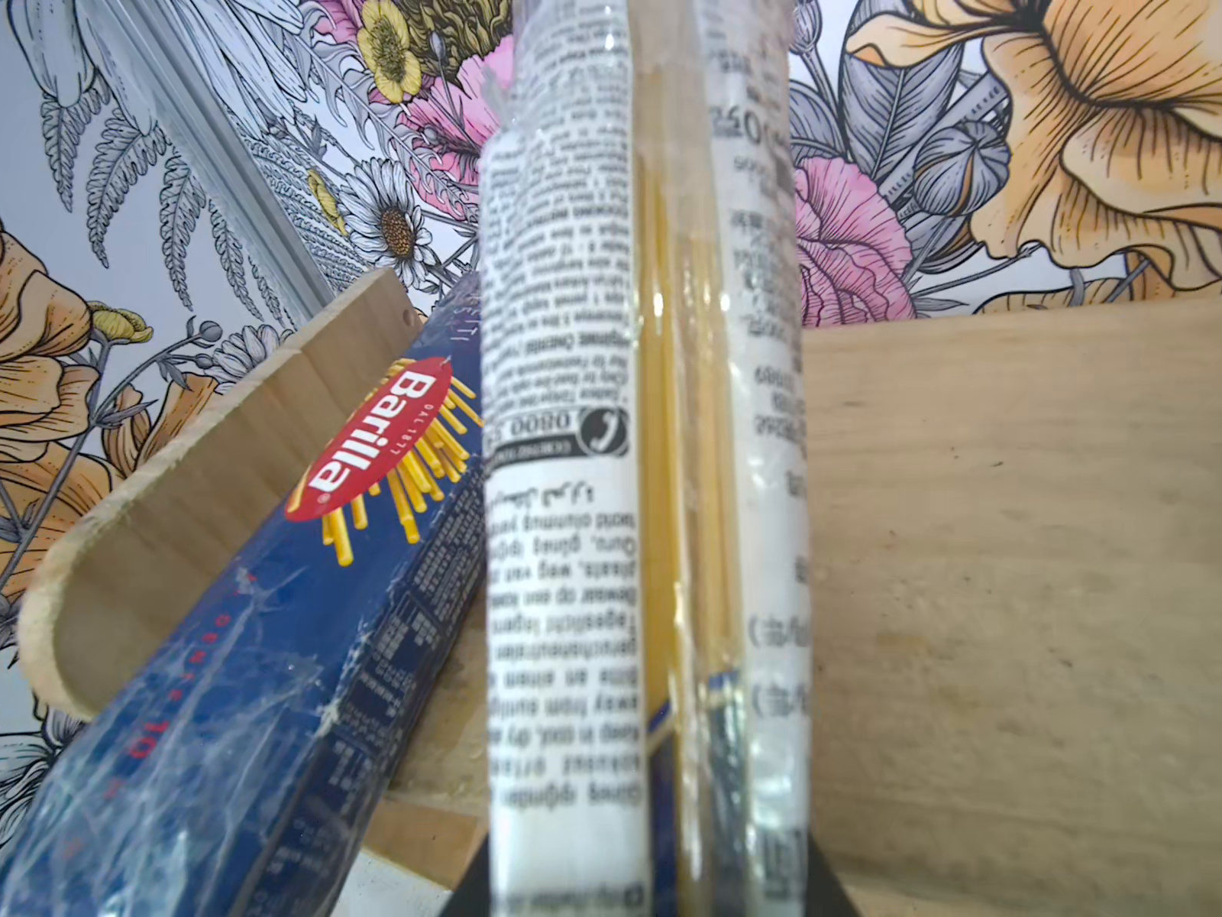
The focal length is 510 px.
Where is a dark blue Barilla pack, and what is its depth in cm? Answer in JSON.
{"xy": [205, 804], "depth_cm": 9.8}
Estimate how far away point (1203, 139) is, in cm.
26.5
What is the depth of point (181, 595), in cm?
16.8
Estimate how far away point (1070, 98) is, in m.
0.275
